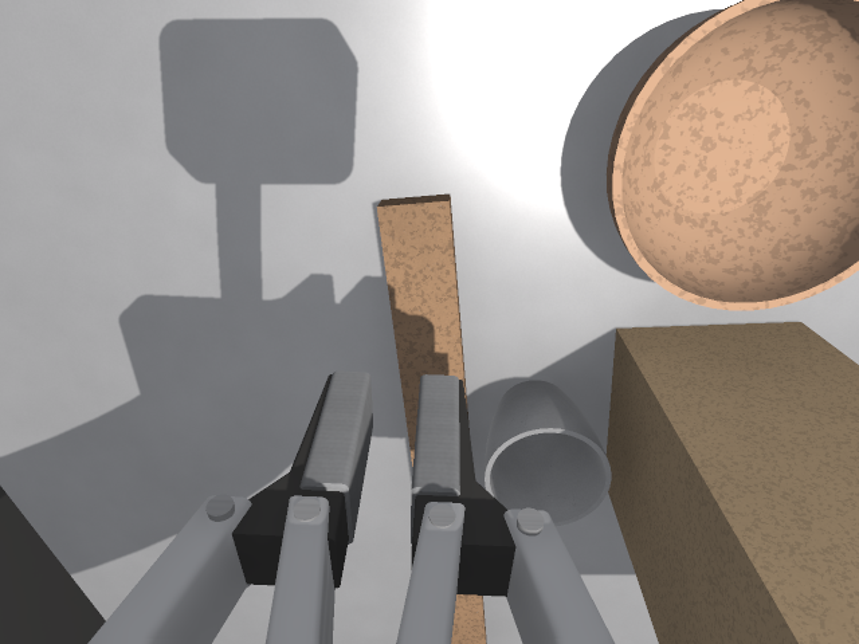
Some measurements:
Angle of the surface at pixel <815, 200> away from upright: 42 degrees
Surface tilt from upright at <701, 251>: 42 degrees
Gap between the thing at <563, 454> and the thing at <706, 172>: 59 millimeters
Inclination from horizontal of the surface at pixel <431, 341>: 0 degrees
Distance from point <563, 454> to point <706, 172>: 130 millimeters
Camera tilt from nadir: 25 degrees
